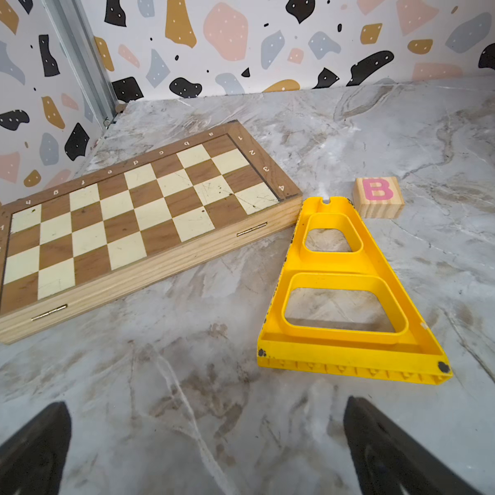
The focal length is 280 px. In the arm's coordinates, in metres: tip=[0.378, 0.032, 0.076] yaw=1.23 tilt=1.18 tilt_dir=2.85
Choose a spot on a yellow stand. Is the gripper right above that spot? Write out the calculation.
Yellow stand: pixel (402, 356)
Where the gripper would land: (227, 448)
Gap right in the picture ~ 0.096 m
Gap up in the picture ~ 0.034 m
Picture right, in the arm's axes = (cos(yaw), sin(yaw)) = (cos(1.23), sin(1.23)) = (0.334, 0.942)
Picture up, in the arm's axes = (-sin(yaw), cos(yaw)) = (-0.942, 0.334)
Move = gap right * picture right + gap up * picture up = 0.096 * (0.334, 0.942) + 0.034 * (-0.942, 0.334) = (0.000, 0.102) m
Target = tip + move = (0.378, 0.032) + (0.000, 0.102) = (0.378, 0.134) m
Length of the move = sqrt(0.000**2 + 0.102**2) = 0.102 m
Lined up (within 0.02 m)? 0.102 >= 0.02, so no
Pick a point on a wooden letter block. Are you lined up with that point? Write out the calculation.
Wooden letter block: pixel (378, 198)
Where the gripper would land: (227, 448)
Gap right in the picture ~ 0.126 m
Gap up in the picture ~ 0.150 m
Picture right, in the arm's axes = (cos(yaw), sin(yaw)) = (cos(1.23), sin(1.23)) = (0.334, 0.942)
Picture up, in the arm's axes = (-sin(yaw), cos(yaw)) = (-0.942, 0.334)
Move = gap right * picture right + gap up * picture up = 0.126 * (0.334, 0.942) + 0.150 * (-0.942, 0.334) = (-0.099, 0.169) m
Target = tip + move = (0.378, 0.032) + (-0.099, 0.169) = (0.279, 0.201) m
Length of the move = sqrt((-0.099)**2 + 0.169**2) = 0.196 m
Lined up (within 0.02 m)? 0.196 >= 0.02, so no
